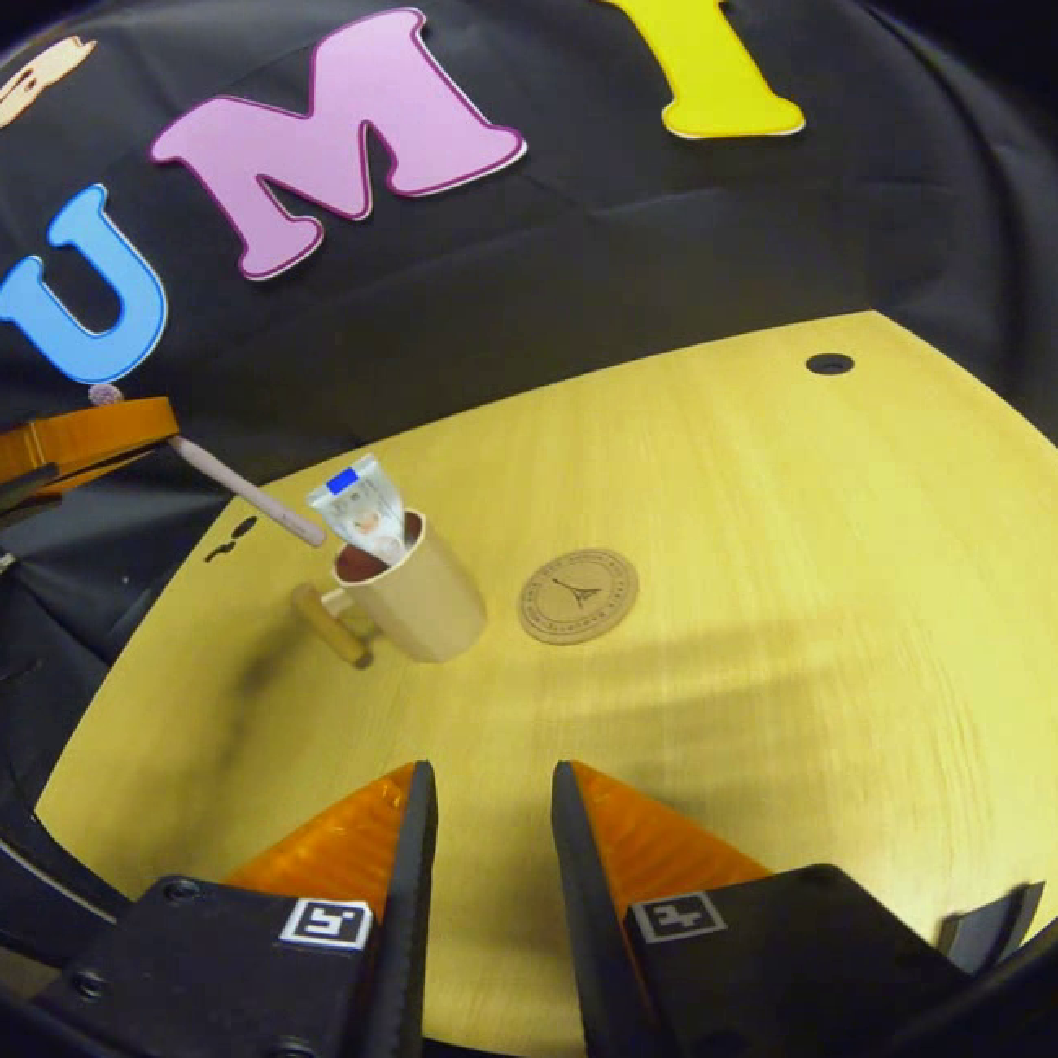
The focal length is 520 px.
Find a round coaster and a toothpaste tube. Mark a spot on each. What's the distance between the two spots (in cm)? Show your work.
Round coaster: at (577, 598), depth ≈ 36.9 cm
Toothpaste tube: at (358, 505), depth ≈ 31.5 cm
Difference across the image ≈ 16.1 cm
Depth difference = 36.9 - 31.5 = 5.4 cm
Total distance = √(difference across the image² + depth difference²) = √(16.1² + 5.4²) = 17.0 cm
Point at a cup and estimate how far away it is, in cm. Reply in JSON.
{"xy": [417, 594], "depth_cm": 33.8}
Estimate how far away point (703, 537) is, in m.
0.360
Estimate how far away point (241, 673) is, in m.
0.477
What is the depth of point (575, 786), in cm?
12.8
